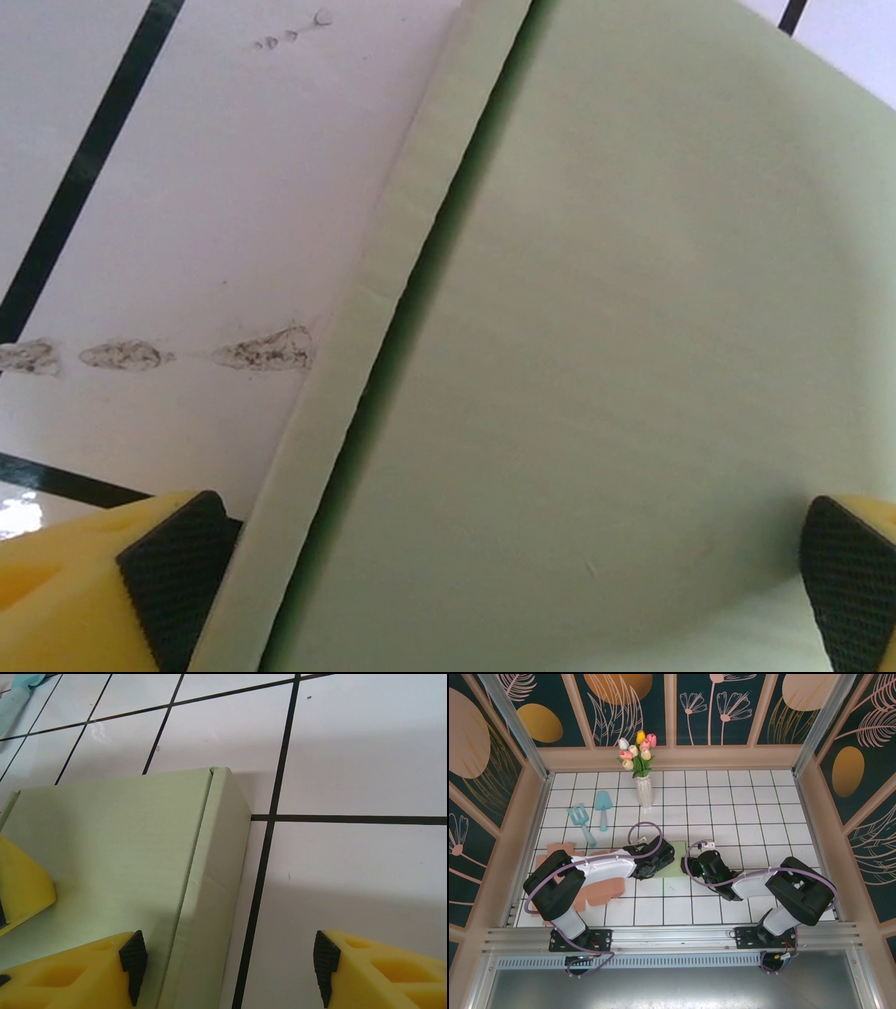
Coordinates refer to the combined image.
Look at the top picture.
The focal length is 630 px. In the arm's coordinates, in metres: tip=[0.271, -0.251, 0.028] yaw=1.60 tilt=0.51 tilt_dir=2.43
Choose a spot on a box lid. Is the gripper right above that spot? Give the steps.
Box lid: at (683, 322)
Spot straight below the gripper: (516, 522)
Offset right in the image ≈ 0.030 m
Offset up in the image ≈ 0.028 m
Image right, in the arm's axes = (cos(yaw), sin(yaw)) = (cos(1.60), sin(1.60)) = (-0.029, 1.000)
Image up, in the arm's axes = (-sin(yaw), cos(yaw)) = (-1.000, -0.029)
Move = offset right * image right + offset up * image up = 0.030 * (-0.029, 1.000) + 0.028 * (-1.000, -0.029) = (-0.029, 0.029) m
New position = tip + move = (0.271, -0.251) + (-0.029, 0.029) = (0.242, -0.222) m
Distance to move = sqrt((-0.029)^2 + 0.029^2) = 0.041 m
Lined up (within 0.02 m)? 0.041 >= 0.02, so no
